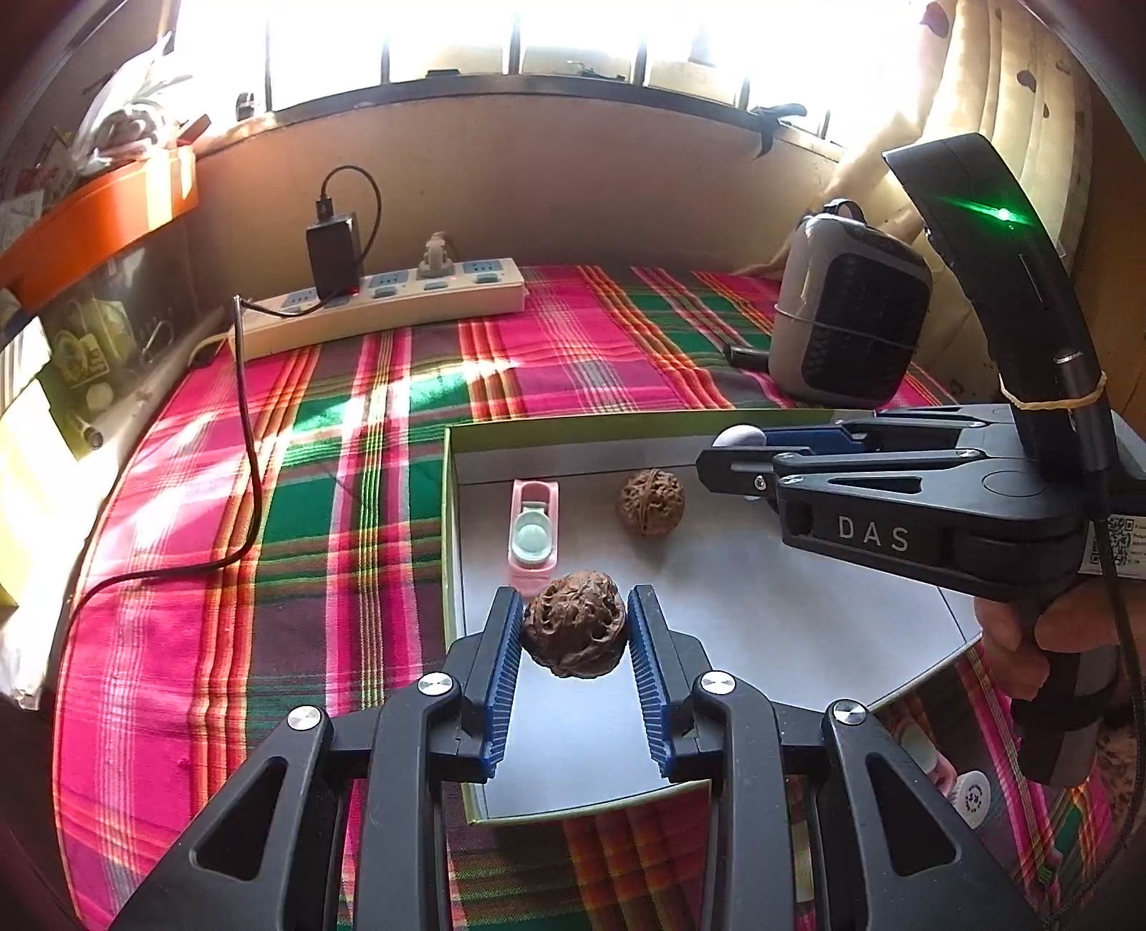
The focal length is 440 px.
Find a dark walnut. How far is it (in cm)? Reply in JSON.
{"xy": [575, 631], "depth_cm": 10.5}
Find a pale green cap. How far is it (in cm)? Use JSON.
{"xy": [534, 538], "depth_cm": 15.6}
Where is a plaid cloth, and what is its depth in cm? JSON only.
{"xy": [323, 445], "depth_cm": 21.6}
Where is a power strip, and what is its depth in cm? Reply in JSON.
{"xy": [402, 301], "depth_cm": 30.0}
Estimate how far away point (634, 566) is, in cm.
17.7
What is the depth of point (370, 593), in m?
0.161
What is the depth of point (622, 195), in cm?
42.6
